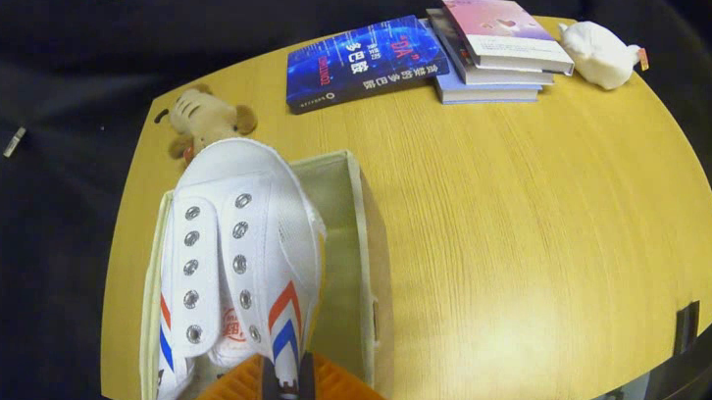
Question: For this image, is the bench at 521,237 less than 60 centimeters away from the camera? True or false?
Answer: true

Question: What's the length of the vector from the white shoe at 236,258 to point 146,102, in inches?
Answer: 38.1

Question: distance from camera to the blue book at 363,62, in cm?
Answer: 47.9

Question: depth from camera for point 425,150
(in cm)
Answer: 44.1

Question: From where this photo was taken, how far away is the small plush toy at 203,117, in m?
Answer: 0.497

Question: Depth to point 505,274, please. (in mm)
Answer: 335

